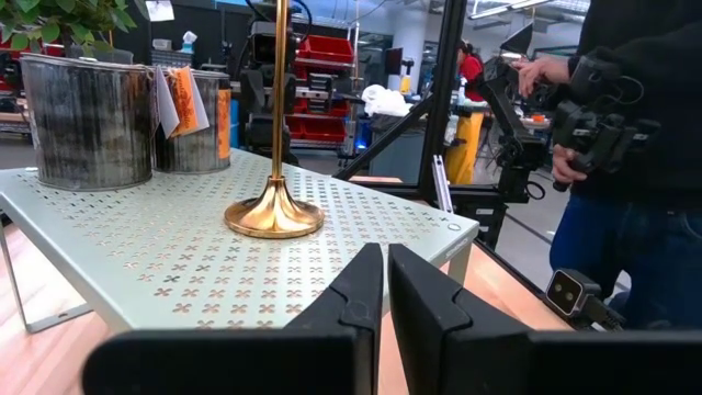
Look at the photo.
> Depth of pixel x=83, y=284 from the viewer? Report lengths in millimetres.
158 millimetres
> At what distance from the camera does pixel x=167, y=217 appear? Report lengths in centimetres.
23.2 centimetres
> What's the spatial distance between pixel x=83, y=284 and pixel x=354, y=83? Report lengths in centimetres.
511.1 centimetres
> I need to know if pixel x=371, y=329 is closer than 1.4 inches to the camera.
no
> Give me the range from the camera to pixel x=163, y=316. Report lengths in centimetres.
13.9 centimetres
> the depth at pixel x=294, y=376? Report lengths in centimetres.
3.6 centimetres
